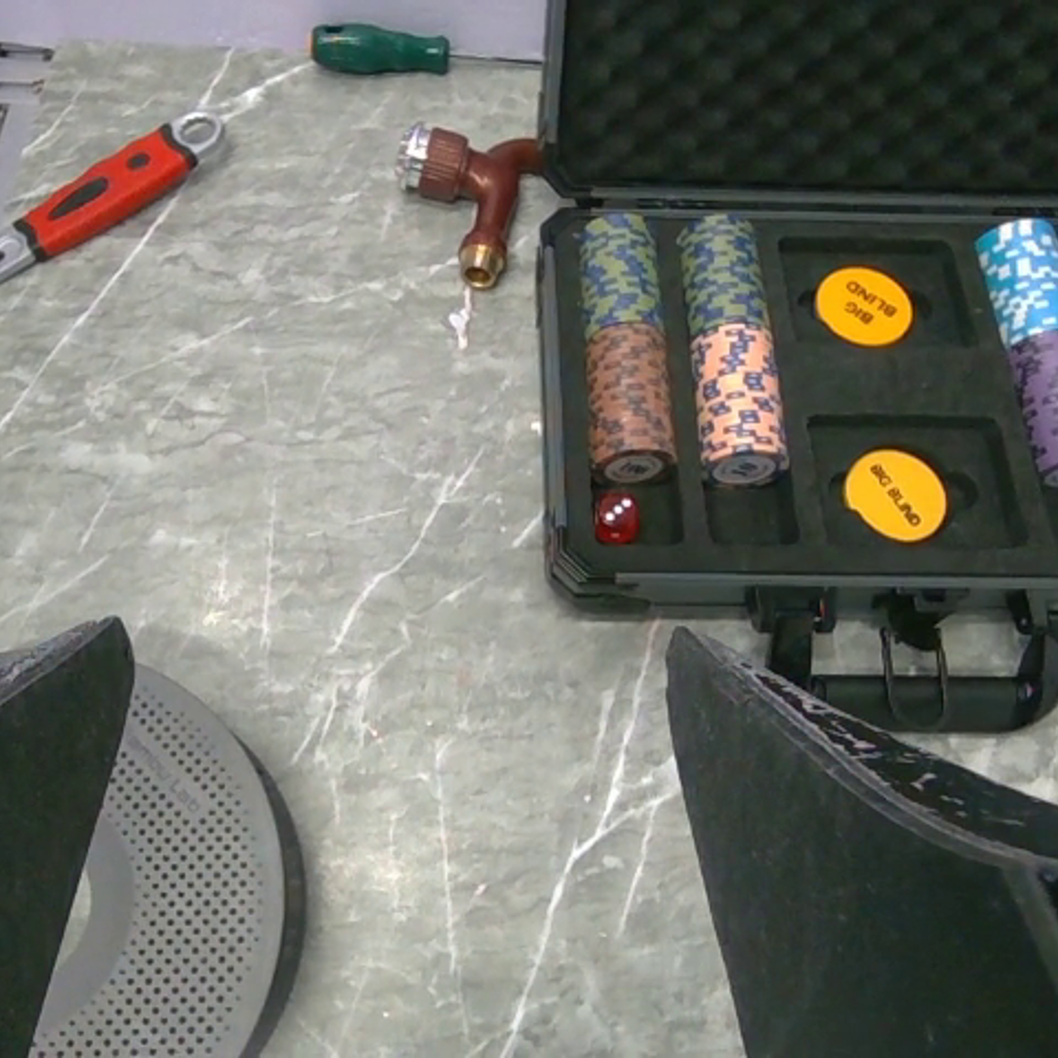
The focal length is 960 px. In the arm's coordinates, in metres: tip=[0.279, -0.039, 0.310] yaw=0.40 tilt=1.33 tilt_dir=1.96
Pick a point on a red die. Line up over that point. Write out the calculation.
Red die: pixel (613, 527)
Where the gripper would land: (398, 865)
Gap right in the image ≈ 0.095 m
Gap up in the image ≈ 0.142 m
Image right, in the arm's axes = (cos(yaw), sin(yaw)) = (cos(0.40), sin(0.40)) = (0.921, 0.389)
Image up, in the arm's axes = (-sin(yaw), cos(yaw)) = (-0.389, 0.921)
Move = gap right × image right + gap up × image up = 0.095 × (0.921, 0.389) + 0.142 × (-0.389, 0.921) = (0.032, 0.168) m
Goal = tip + move = (0.279, -0.039) + (0.032, 0.168) = (0.311, 0.129) m
Distance to move = √(0.032² + 0.168²) = 0.171 m
Lined up to begin with (within 0.02 m)? 0.171 ≥ 0.02, so no
